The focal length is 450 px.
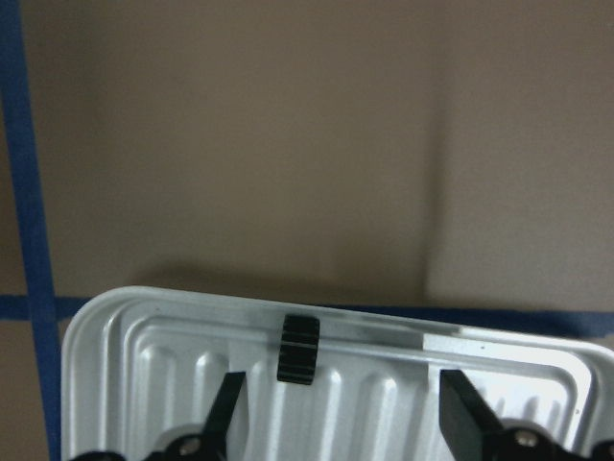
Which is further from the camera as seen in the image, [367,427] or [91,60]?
[367,427]

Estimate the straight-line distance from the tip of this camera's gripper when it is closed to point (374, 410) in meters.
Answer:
0.015

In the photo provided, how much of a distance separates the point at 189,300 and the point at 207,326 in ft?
0.041

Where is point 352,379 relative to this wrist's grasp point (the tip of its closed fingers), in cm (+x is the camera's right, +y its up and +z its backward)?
(0.4, 0.4, -0.2)

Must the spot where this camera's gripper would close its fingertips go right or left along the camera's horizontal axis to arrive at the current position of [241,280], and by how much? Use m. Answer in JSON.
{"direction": "left", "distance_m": 0.036}

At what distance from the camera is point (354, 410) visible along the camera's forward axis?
16.5cm

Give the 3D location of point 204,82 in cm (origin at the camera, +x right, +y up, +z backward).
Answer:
(-3.4, 4.9, -14.5)

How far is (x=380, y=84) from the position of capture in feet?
0.470

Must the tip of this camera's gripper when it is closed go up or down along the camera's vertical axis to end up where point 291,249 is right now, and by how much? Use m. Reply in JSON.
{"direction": "up", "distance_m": 0.052}

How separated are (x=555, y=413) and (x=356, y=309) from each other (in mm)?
84

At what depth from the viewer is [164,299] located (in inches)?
6.05

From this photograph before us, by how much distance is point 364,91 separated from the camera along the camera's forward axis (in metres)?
0.144

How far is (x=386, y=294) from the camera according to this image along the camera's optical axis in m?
0.158

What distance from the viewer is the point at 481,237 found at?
15.3 cm

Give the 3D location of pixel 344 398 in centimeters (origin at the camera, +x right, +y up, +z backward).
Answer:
(1.4, -6.1, -16.4)

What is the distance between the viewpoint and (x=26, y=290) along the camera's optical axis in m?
0.162

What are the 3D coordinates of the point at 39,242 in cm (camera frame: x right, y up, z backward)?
(-9.5, -0.4, -15.7)

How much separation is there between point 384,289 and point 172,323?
76 millimetres

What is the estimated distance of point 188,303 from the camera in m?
0.157

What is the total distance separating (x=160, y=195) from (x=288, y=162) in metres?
0.045

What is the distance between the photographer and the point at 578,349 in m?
0.157

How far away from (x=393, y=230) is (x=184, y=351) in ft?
0.284

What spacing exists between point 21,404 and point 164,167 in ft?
0.362
